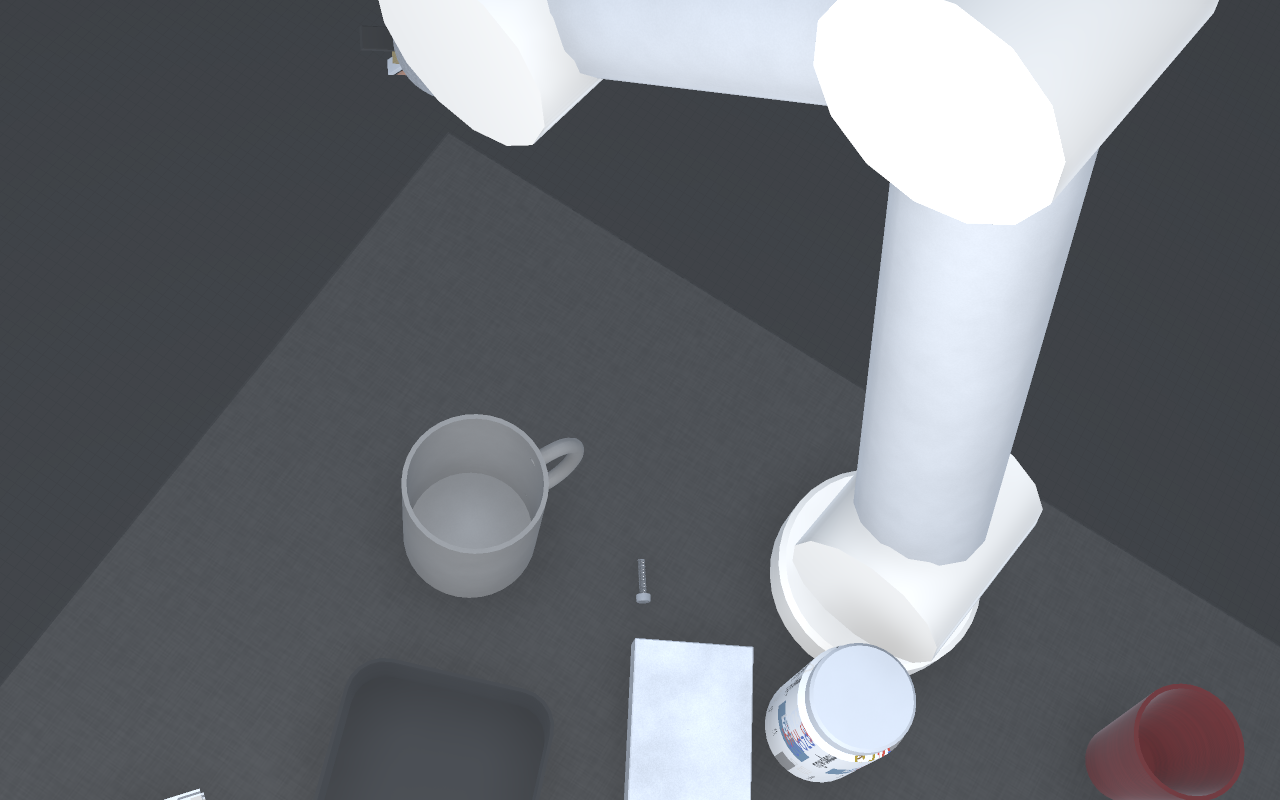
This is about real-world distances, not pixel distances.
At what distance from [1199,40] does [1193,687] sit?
1.599 m

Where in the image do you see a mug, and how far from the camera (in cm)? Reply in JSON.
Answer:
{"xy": [477, 502], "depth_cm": 101.3}

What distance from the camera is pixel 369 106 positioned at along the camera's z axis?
203.8 centimetres

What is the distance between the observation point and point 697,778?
3.110 feet

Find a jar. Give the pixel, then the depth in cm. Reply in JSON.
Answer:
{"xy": [840, 712], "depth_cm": 87.8}

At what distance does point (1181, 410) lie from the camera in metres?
2.037

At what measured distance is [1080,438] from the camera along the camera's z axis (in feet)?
6.564

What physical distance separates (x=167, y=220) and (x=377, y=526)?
1.078m

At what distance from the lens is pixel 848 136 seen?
0.584 meters

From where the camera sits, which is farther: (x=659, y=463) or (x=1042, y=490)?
(x=1042, y=490)

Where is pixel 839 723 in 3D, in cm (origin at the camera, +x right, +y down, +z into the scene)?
(11.6, 18.8, 87.5)

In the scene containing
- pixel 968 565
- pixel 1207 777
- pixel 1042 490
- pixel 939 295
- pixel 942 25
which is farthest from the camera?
pixel 1042 490

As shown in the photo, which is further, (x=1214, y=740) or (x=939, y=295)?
(x=1214, y=740)

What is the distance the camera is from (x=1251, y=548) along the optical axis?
6.482 feet

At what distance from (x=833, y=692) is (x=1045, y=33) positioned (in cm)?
48.4

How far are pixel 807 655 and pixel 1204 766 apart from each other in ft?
0.848

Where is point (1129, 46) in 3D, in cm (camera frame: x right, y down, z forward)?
(16.8, -12.2, 51.9)

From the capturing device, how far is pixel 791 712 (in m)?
0.912

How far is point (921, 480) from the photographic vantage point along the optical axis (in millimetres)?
790
